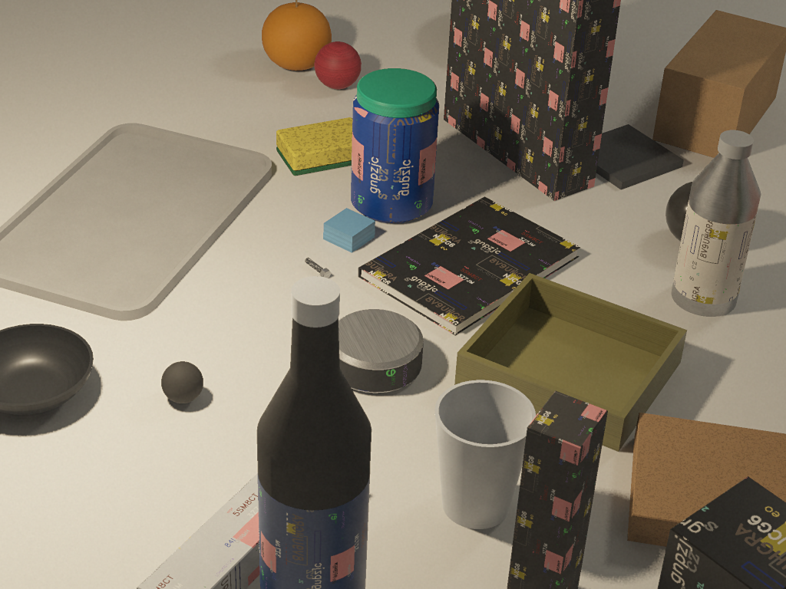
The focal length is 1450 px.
Euclidean distance pixel (232, 383) to pixel (719, 177) (feet) ... 1.6
the block @ (348, 230)–the bolt @ (318, 268) distance (feet) ... 0.2
camera distance difference the tile @ (632, 157) vs pixel (588, 452) (feet) ... 2.0
est. distance the tray @ (127, 220) to the tile @ (632, 157) (feet) ... 1.8
